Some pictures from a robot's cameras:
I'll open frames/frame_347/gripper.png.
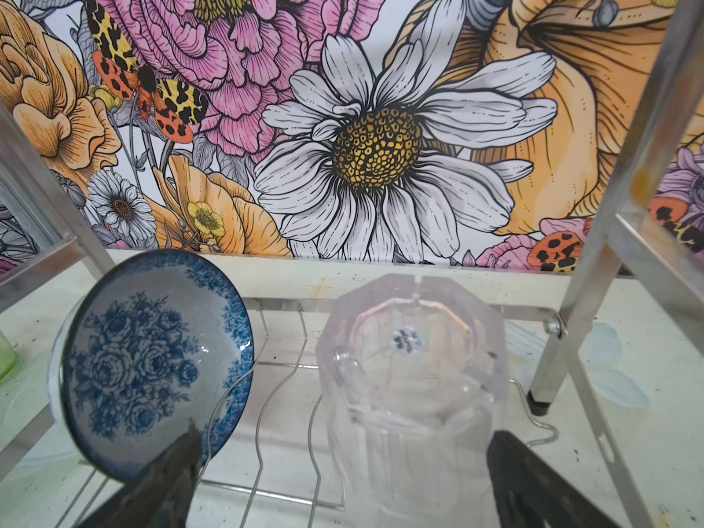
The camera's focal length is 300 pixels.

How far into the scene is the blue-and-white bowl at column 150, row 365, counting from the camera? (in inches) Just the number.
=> 7.5
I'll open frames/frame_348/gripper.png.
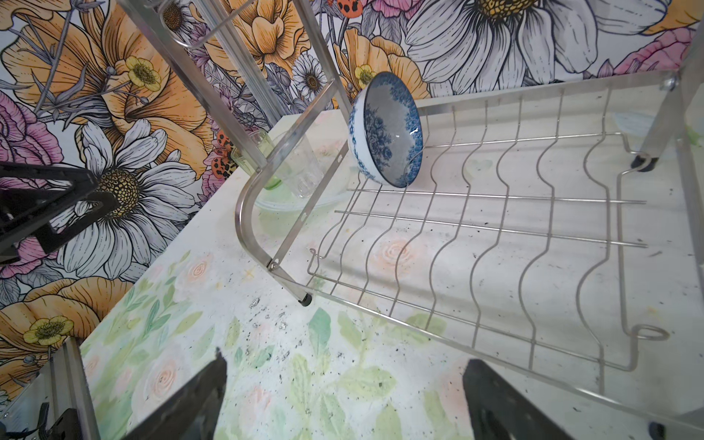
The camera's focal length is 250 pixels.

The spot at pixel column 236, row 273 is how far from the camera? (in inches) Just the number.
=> 16.6
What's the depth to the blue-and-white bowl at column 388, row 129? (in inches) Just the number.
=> 12.8
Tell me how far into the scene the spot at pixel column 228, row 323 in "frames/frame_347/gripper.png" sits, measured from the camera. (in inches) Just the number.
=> 8.5
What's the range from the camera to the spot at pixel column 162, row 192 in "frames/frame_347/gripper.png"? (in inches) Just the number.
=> 18.0
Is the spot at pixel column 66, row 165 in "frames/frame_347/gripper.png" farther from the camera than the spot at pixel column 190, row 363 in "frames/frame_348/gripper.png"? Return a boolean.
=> true
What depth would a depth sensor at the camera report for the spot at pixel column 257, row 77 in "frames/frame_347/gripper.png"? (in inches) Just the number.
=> 13.0
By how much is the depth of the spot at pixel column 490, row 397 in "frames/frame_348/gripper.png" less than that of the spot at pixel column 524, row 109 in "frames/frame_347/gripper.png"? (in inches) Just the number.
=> 8.3
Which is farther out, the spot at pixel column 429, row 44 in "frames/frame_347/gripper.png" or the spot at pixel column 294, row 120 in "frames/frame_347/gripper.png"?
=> spot at pixel column 294, row 120 in "frames/frame_347/gripper.png"
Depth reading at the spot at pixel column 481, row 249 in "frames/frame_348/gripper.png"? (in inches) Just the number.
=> 10.5
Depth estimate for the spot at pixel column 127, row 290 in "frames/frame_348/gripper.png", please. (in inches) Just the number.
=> 23.4
